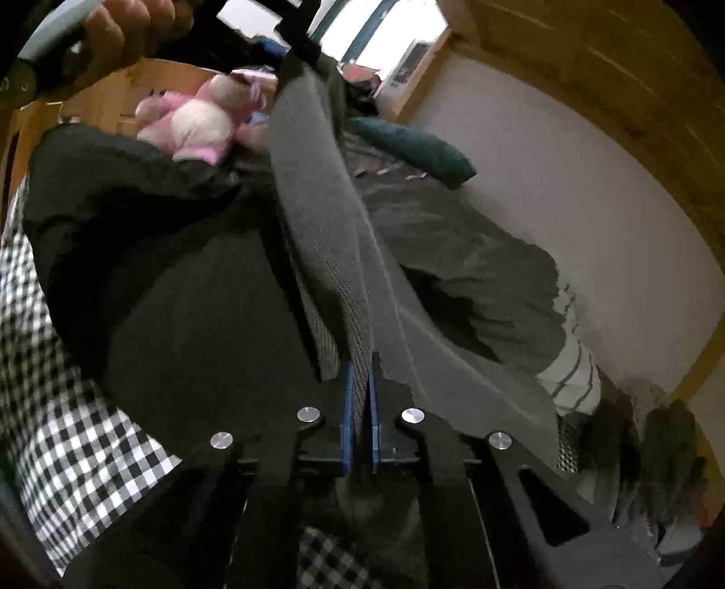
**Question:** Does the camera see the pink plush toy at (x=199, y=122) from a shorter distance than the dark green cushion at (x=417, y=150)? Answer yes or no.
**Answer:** yes

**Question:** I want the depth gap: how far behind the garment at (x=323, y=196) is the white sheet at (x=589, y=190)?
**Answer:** about 25.7 inches

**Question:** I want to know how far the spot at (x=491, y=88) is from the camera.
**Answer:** about 34.8 inches

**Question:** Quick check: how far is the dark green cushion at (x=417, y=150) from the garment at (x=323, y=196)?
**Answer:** about 28.1 inches

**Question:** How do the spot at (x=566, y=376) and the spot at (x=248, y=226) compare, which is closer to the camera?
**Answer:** the spot at (x=248, y=226)

